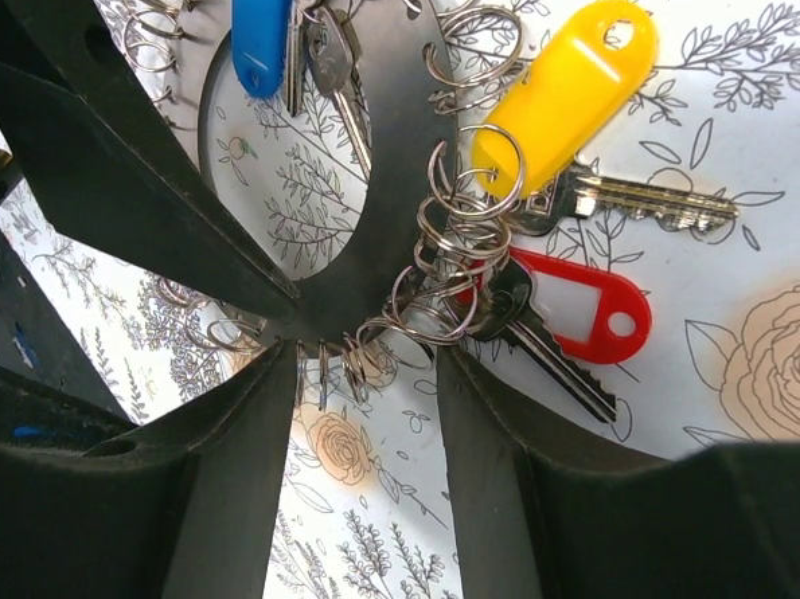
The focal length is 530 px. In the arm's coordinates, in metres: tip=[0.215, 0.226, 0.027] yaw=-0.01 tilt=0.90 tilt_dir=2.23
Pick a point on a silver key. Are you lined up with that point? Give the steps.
Silver key: pixel (332, 58)
Spot straight below the gripper: (398, 336)
Gap right in the picture ≈ -0.020 m
Gap up in the picture ≈ 0.082 m
Picture right, in the arm's axes = (cos(yaw), sin(yaw)) = (cos(-0.01), sin(-0.01)) = (1.000, -0.010)
Picture up, in the arm's axes = (-sin(yaw), cos(yaw)) = (0.010, 1.000)
Move = gap right × picture right + gap up × picture up = -0.020 × (1.000, -0.010) + 0.082 × (0.010, 1.000) = (-0.019, 0.082) m
New position = tip + move = (0.215, 0.226) + (-0.019, 0.082) = (0.196, 0.308) m
Length of the move = √((-0.019)² + 0.082²) = 0.084 m
Lined up (within 0.02 m)? 0.084 ≥ 0.02, so no
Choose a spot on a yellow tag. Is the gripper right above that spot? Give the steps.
Yellow tag: pixel (580, 78)
Spot straight below the gripper: (398, 336)
Gap right in the picture ≈ 0.051 m
Gap up in the picture ≈ 0.070 m
Picture right, in the arm's axes = (cos(yaw), sin(yaw)) = (cos(-0.01), sin(-0.01)) = (1.000, -0.010)
Picture up, in the arm's axes = (-sin(yaw), cos(yaw)) = (0.010, 1.000)
Move = gap right × picture right + gap up × picture up = 0.051 × (1.000, -0.010) + 0.070 × (0.010, 1.000) = (0.052, 0.069) m
New position = tip + move = (0.215, 0.226) + (0.052, 0.069) = (0.267, 0.295) m
Length of the move = √(0.052² + 0.069²) = 0.086 m
Lined up (within 0.02 m)? 0.086 ≥ 0.02, so no
